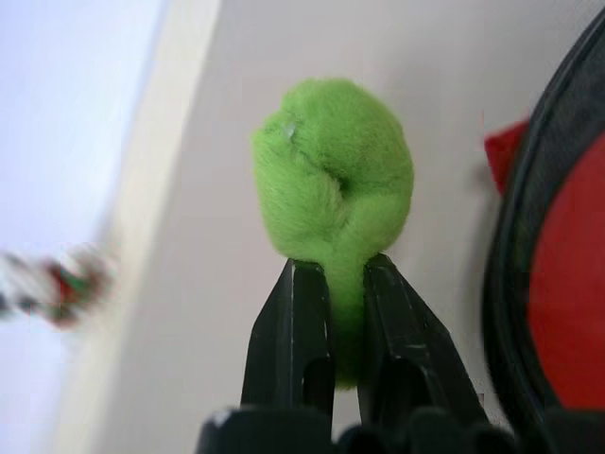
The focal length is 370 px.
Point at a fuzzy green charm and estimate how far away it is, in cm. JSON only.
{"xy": [335, 169], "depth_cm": 8.4}
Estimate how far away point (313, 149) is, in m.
0.08
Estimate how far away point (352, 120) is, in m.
0.08
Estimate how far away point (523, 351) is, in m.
0.11
